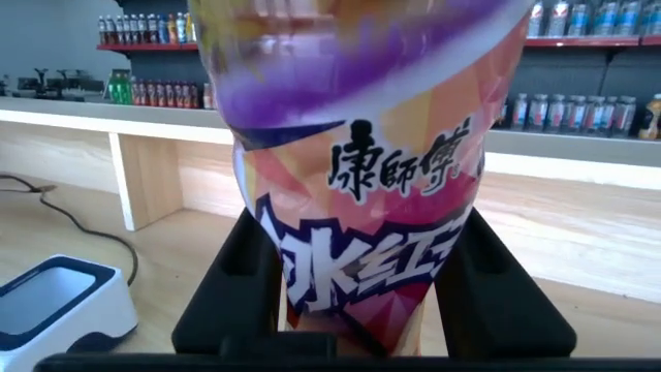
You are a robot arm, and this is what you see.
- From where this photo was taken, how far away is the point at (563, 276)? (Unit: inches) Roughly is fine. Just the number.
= 17
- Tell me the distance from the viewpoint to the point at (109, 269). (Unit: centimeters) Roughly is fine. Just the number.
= 31
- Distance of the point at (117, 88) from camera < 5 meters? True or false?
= True.
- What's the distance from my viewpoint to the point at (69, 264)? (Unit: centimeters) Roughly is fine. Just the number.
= 32
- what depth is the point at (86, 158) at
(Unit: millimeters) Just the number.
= 668
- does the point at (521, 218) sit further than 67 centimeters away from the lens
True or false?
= False.
